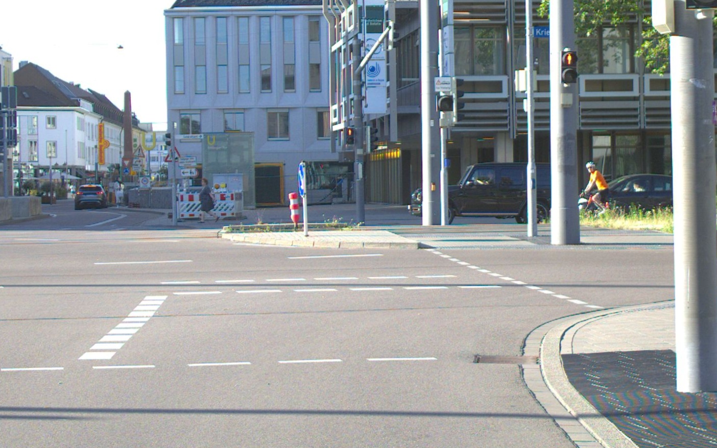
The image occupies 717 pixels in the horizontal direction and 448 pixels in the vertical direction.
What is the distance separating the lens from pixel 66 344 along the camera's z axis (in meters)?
14.9

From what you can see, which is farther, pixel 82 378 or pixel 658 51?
pixel 658 51

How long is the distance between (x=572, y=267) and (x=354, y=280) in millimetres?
3565

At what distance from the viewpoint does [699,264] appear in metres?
25.5

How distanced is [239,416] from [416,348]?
4.07m

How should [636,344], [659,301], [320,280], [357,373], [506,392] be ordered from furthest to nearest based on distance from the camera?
[320,280] > [659,301] > [636,344] > [357,373] > [506,392]

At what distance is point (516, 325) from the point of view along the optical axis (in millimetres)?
16423

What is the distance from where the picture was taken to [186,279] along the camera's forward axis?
23.0m

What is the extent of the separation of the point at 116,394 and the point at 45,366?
171cm

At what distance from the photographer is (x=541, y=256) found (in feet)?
87.7

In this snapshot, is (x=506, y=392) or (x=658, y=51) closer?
(x=506, y=392)

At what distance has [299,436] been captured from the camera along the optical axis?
32.1ft

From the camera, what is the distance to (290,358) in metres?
13.7

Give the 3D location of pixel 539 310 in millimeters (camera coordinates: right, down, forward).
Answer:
(1888, 897, 18332)

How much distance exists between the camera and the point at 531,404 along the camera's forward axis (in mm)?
11219

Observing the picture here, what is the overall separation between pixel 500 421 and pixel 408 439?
819mm

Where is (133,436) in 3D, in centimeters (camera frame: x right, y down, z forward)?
(-126, 118, 982)

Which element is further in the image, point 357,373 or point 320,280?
point 320,280

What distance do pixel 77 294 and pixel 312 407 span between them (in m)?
9.82

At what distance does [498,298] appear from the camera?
19.6 m

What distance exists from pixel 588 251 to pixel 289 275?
6.15 m

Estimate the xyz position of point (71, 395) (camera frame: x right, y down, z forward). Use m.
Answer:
(-1.88, 1.12, 11.48)

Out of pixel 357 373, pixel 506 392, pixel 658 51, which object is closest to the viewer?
pixel 506 392
